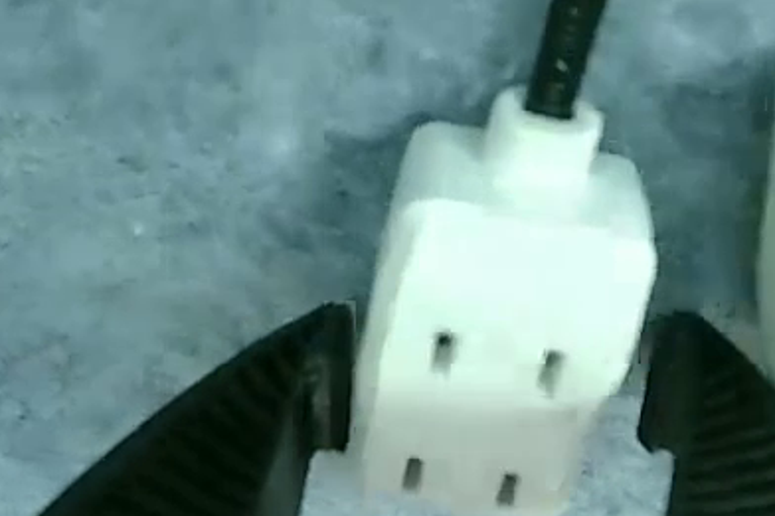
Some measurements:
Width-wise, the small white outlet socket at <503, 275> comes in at 3.4 cm.
